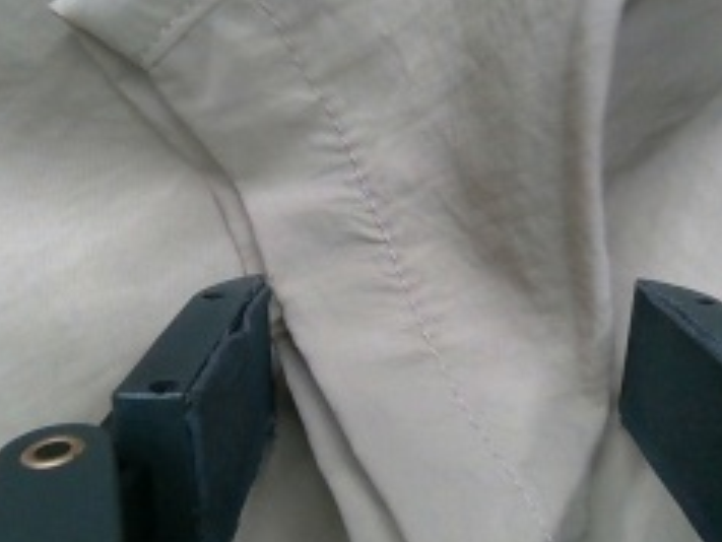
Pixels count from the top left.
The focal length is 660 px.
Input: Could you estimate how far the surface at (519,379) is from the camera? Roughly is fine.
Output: Around 10 centimeters
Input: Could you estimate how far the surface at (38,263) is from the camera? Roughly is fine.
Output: Around 10 centimeters
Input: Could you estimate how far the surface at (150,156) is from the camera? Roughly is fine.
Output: Around 12 centimeters
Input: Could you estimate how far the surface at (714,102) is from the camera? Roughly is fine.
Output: Around 14 centimeters
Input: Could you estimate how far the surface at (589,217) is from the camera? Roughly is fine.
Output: Around 11 centimeters
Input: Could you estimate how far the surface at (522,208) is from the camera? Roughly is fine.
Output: Around 11 centimeters
